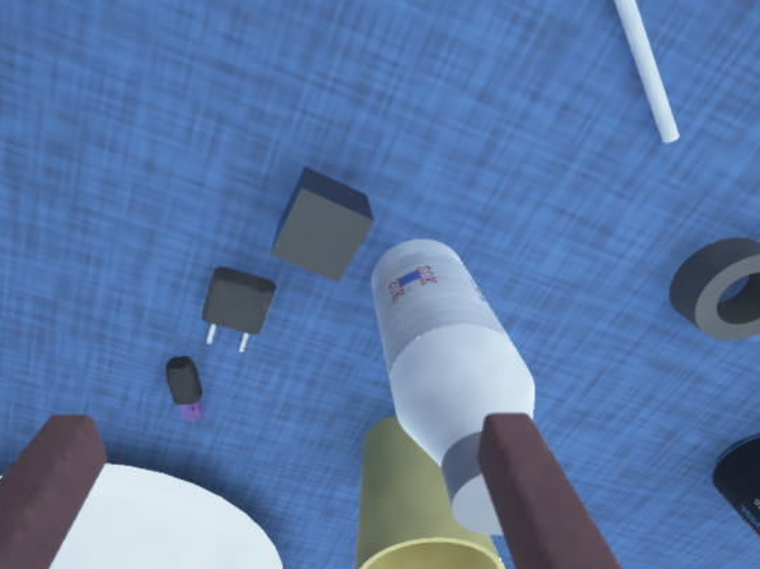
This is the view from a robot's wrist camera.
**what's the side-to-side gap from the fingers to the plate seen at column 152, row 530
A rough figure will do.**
Looks like 12 cm to the left.

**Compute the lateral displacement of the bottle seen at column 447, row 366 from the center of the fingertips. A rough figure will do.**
Around 5 cm to the right.

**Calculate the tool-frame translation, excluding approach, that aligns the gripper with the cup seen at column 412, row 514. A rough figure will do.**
That's 5 cm to the right and 13 cm down.

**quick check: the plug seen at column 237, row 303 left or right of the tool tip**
Going by the photo, left.

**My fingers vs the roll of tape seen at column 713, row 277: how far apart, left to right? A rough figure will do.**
Roughly 20 cm to the right.

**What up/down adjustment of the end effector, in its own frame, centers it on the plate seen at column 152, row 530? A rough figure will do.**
26 cm down in the wrist view.

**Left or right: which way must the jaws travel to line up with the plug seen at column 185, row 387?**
Easy: left.

